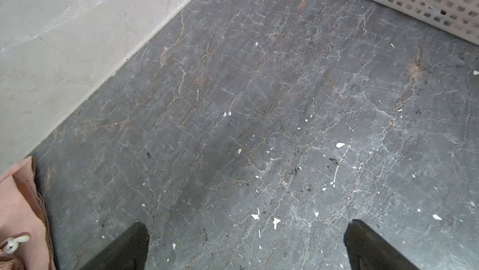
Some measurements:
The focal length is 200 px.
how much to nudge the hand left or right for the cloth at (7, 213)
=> left 0.375 m
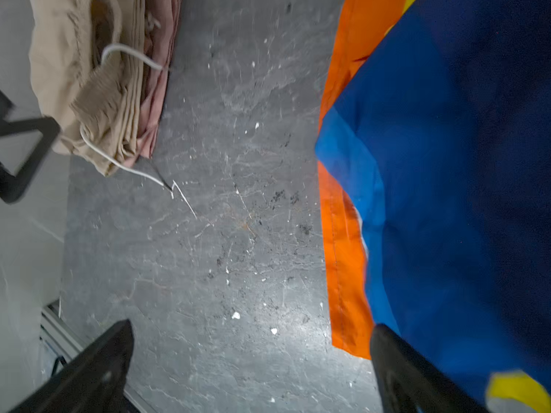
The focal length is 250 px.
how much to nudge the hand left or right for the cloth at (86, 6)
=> left 0.193 m
